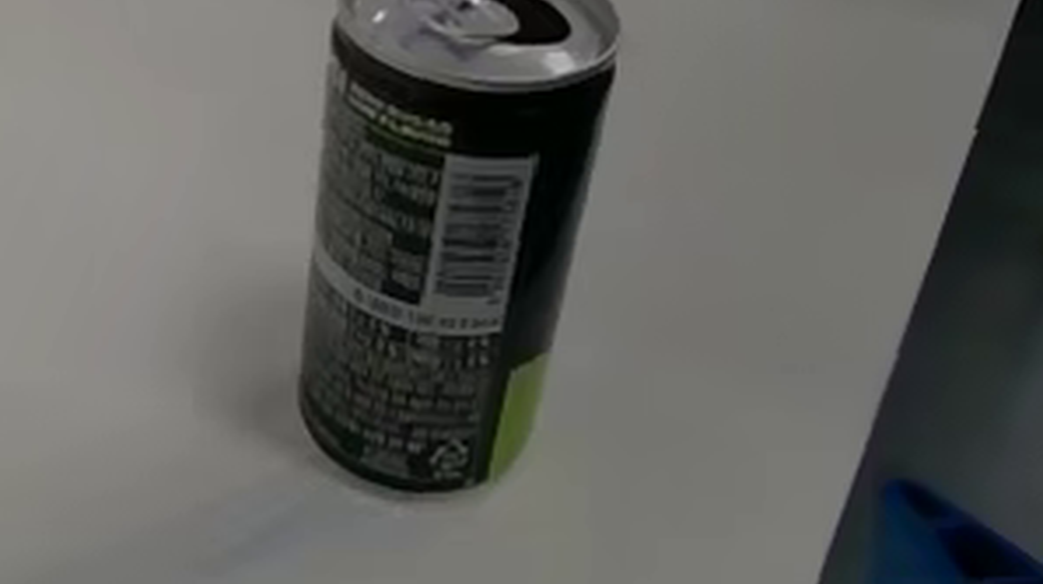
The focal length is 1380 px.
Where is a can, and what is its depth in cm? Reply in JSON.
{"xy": [463, 124], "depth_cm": 23.6}
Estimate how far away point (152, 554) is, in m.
0.27
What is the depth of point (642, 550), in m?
0.28
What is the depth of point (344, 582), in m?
0.27
